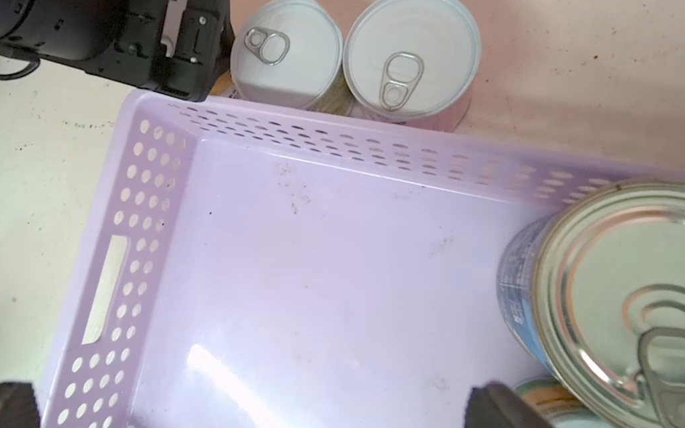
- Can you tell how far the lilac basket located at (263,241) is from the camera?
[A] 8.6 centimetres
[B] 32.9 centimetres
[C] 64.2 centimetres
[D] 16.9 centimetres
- B
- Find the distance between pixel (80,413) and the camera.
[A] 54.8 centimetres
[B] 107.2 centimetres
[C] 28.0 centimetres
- C
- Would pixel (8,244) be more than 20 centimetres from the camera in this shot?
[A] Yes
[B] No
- A
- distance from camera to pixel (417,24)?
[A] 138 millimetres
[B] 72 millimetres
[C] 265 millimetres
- C
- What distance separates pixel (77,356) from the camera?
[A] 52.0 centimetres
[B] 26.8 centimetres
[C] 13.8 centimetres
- B
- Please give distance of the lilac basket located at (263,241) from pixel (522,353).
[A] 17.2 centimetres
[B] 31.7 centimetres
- A
